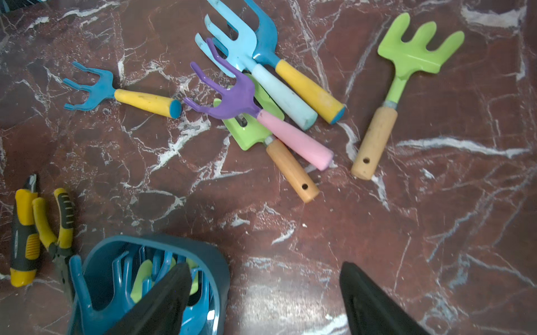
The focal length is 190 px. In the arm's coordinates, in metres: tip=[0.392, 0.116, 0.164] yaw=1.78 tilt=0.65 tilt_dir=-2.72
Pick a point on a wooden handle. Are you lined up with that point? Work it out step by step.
Wooden handle: pixel (379, 130)
Spot straight below the gripper: (283, 228)
Gap right in the image ~ 0.112 m
Gap up in the image ~ 0.107 m
Image right, in the arm's axes = (cos(yaw), sin(yaw)) = (cos(1.78), sin(1.78)) = (-0.208, 0.978)
Image up, in the arm's axes = (-sin(yaw), cos(yaw)) = (-0.978, -0.208)
Move = gap right * image right + gap up * image up = 0.112 * (-0.208, 0.978) + 0.107 * (-0.978, -0.208) = (-0.128, 0.087) m
Target = tip + move = (0.392, 0.116) + (-0.128, 0.087) = (0.264, 0.203) m
Distance to move = sqrt((-0.128)**2 + 0.087**2) = 0.155 m
Lined up (within 0.02 m)? 0.155 >= 0.02, so no
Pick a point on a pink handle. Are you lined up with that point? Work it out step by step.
Pink handle: pixel (304, 145)
Spot straight below the gripper: (283, 228)
Gap right in the image ~ 0.029 m
Gap up in the image ~ 0.093 m
Image right, in the arm's axes = (cos(yaw), sin(yaw)) = (cos(1.78), sin(1.78)) = (-0.208, 0.978)
Image up, in the arm's axes = (-sin(yaw), cos(yaw)) = (-0.978, -0.208)
Move = gap right * image right + gap up * image up = 0.029 * (-0.208, 0.978) + 0.093 * (-0.978, -0.208) = (-0.097, 0.009) m
Target = tip + move = (0.392, 0.116) + (-0.097, 0.009) = (0.295, 0.125) m
Distance to move = sqrt((-0.097)**2 + 0.009**2) = 0.097 m
Lined up (within 0.02 m)? 0.097 >= 0.02, so no
